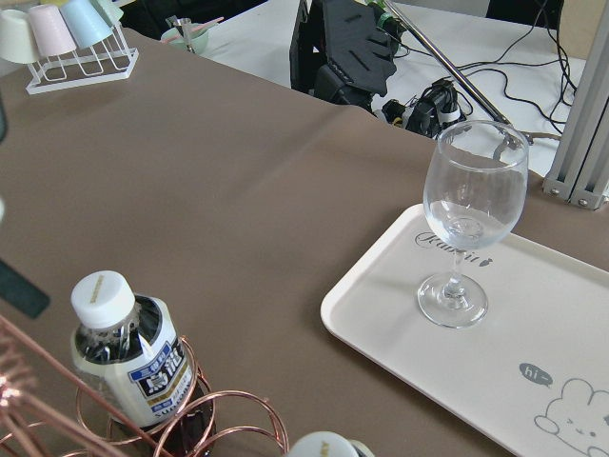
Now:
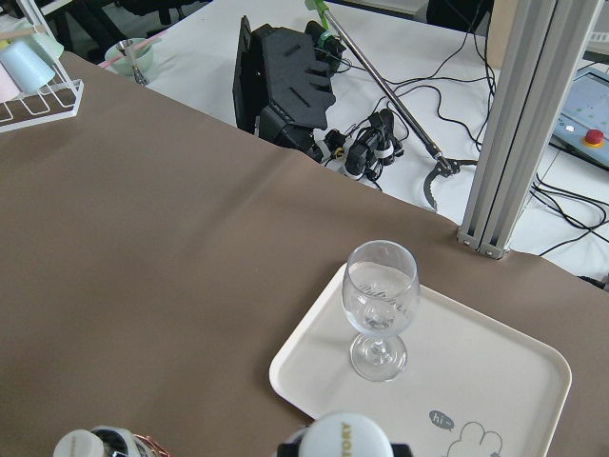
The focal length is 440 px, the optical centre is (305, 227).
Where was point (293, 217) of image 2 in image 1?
[350, 165]
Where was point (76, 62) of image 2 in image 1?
[133, 36]
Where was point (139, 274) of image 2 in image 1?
[179, 212]
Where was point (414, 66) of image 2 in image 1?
[477, 52]
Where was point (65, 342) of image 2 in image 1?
[92, 272]
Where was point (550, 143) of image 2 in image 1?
out of view
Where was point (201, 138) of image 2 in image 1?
[253, 96]
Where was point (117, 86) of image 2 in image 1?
[171, 54]
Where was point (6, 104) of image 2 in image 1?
[62, 64]
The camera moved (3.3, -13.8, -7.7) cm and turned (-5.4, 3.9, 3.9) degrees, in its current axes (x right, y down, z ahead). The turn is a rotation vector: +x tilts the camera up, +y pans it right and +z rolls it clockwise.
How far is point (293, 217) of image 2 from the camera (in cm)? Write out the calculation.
Same point in image 1: (350, 165)
Lens distortion: small
Without the rotation = (350, 165) rotated by (5.4, -3.9, -3.9) degrees = (315, 120)
Disparity in y = 120 - 217 = -97 px
Pixels from centre = 120 - 227 = -107 px
Depth = (focal length · move down - pixels from centre · move ahead) / disparity = (440 · (-13.8) - (-107) · (-7.7)) / (-97) = (-6072 - 823.9) / (-97) = -6895.9 / (-97) = 71.1 cm
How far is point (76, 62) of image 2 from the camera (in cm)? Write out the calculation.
Same point in image 1: (133, 36)
Lens distortion: small
Without the rotation = (133, 36) rotated by (5.4, -3.9, -3.9) degrees = (73, -8)
Disparity in y = -8 - 62 = -70 px
Pixels from centre = -8 - 227 = -235 px
Depth = (focal length · move down - pixels from centre · move ahead) / disparity = (440 · (-13.8) - (-235) · (-7.7)) / (-70) = (-6072 - 1809.5) / (-70) = -7881.5 / (-70) = 112.6 cm
